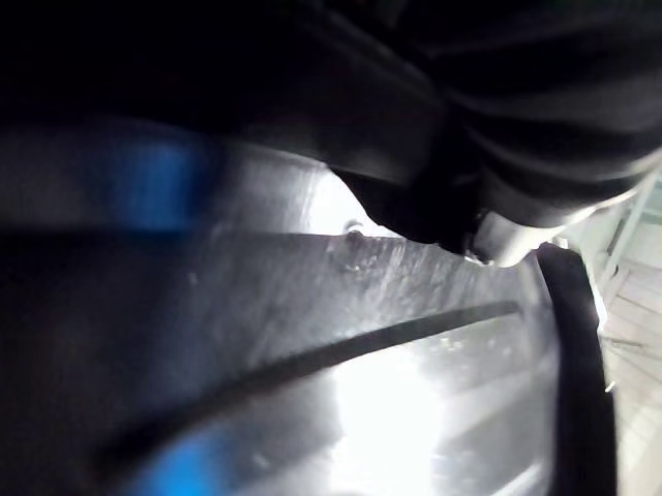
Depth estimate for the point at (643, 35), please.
The depth is 3.8 inches.
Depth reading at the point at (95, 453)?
About 6.4 inches.
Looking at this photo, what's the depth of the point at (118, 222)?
Approximately 5.6 inches.
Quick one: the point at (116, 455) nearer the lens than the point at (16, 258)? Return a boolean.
False
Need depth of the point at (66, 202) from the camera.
The camera is 5.1 inches from the point at (66, 202).
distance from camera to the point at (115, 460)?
Looks like 6.5 inches.
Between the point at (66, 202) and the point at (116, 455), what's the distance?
Looks like 5.1 inches.
